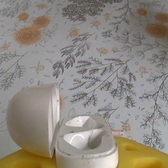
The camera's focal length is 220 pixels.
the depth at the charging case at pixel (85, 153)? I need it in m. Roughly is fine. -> 0.07 m, roughly.
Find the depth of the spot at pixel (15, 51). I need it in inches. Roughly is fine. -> That's 14 in.
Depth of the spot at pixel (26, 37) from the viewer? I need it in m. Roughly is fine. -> Maybe 0.36 m.
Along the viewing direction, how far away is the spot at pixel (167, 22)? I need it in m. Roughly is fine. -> It's about 0.38 m away.
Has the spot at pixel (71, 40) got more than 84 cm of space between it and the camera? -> no
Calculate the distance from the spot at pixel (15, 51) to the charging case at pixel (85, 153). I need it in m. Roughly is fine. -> 0.31 m
